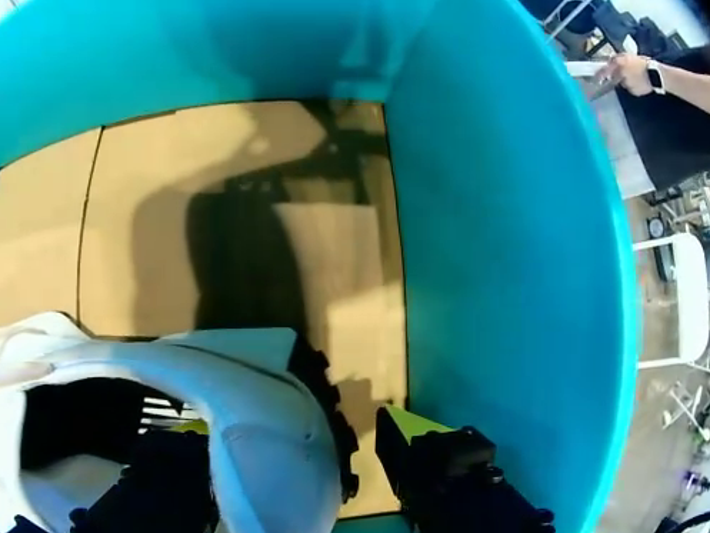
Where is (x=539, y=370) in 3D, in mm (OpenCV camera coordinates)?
(57, 29, 75)

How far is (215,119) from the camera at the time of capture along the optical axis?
170mm

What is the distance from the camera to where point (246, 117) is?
0.174 metres

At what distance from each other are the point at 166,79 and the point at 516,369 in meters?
0.228

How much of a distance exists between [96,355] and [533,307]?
132 mm

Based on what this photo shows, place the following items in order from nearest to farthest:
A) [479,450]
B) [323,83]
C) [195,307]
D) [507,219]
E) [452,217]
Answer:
[479,450], [507,219], [452,217], [195,307], [323,83]

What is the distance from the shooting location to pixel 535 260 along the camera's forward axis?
0.264 ft

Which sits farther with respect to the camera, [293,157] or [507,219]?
[293,157]

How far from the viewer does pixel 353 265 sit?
6.74 inches

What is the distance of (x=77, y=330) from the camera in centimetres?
11.9

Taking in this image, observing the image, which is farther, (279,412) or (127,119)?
(127,119)

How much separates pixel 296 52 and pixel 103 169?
149mm

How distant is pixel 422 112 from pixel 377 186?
0.185 ft

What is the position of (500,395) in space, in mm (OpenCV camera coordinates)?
(52, 43, 90)

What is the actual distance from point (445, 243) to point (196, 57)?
168mm

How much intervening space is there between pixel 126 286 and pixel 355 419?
6.11 inches

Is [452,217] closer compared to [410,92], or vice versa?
[452,217]

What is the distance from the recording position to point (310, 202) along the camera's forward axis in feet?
0.567

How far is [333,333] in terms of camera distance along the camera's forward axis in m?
0.161

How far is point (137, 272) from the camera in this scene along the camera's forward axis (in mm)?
142

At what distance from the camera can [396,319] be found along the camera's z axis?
172 millimetres

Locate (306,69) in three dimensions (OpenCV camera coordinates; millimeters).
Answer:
(-25, -122, 156)

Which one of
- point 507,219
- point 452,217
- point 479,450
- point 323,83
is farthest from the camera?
point 323,83
